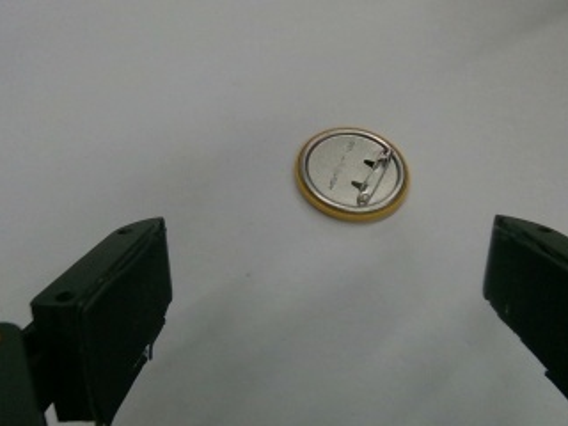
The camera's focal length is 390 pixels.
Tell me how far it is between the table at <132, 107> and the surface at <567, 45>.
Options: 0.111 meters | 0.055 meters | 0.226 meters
0.226 meters
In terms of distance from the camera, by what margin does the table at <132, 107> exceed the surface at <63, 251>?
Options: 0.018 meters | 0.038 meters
0.038 meters
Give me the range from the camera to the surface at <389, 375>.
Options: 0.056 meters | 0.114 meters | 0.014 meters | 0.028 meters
0.114 meters
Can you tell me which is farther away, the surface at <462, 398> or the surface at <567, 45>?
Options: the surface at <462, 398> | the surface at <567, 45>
the surface at <567, 45>
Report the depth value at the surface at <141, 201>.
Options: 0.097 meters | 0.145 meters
0.145 meters
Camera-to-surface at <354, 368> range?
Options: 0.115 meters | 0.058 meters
0.115 meters
